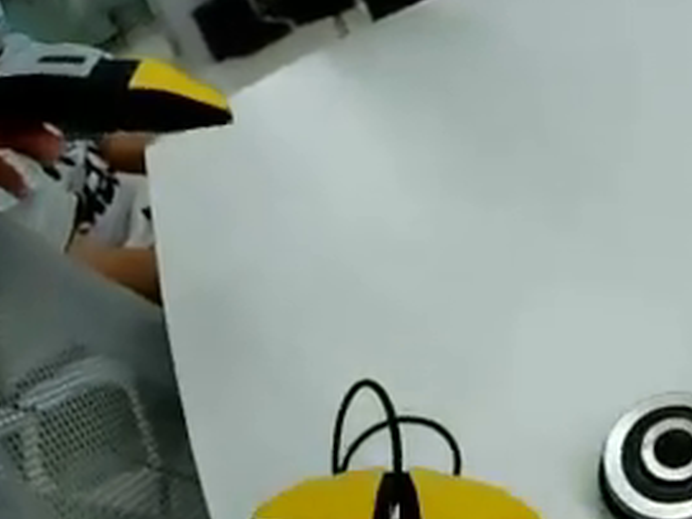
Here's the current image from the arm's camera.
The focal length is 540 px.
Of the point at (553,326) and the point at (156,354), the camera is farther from the point at (156,354).
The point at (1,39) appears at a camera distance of 20.0 cm.
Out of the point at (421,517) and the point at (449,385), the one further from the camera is the point at (449,385).
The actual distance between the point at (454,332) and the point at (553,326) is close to 4.0 cm.
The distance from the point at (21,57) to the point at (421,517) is 24.3 cm.
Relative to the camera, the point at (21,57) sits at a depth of 20.4 cm.
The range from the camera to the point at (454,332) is 21.1 cm.
